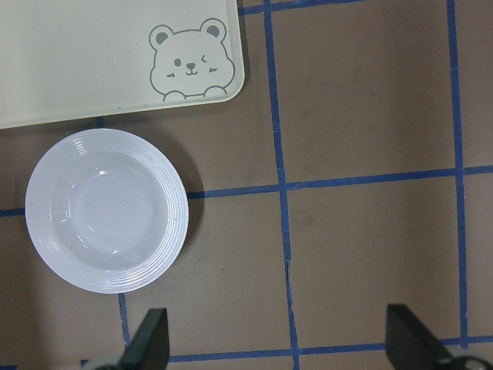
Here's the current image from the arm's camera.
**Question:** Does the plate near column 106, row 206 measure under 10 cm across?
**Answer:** nope

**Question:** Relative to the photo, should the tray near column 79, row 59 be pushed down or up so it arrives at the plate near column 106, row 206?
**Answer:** down

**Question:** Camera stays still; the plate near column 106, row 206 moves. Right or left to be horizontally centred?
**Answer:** right

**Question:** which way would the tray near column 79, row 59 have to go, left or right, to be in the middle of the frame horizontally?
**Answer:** right

